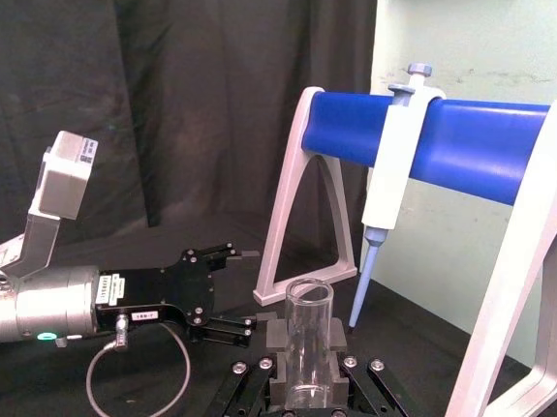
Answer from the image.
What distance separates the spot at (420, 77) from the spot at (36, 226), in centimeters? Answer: They're about 30.4cm apart.
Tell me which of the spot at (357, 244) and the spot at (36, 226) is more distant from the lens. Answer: The spot at (357, 244), it's more distant.
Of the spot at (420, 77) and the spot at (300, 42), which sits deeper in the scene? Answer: The spot at (300, 42) is the more distant one.
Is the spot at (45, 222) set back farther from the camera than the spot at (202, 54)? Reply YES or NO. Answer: NO
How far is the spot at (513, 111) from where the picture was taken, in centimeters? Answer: The spot at (513, 111) sits about 26.7cm away.
